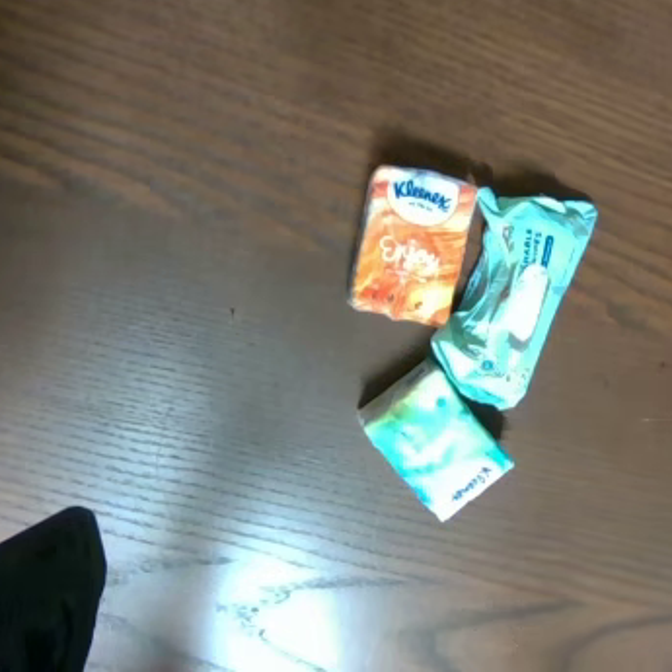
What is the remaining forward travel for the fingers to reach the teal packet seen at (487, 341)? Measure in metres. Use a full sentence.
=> For the fingertips to be even with the teal packet seen at (487, 341), the arm must advance 0.220 metres.
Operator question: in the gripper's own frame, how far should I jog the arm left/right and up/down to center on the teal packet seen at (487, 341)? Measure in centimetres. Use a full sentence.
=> The in-plane displacement from the gripper axis to the teal packet seen at (487, 341) amounts to 4.3 centimetres to the right and 8.1 centimetres down.
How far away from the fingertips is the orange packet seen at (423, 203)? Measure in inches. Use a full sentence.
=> The gap between the jaw tips and the orange packet seen at (423, 203) is about 9.2 inches.
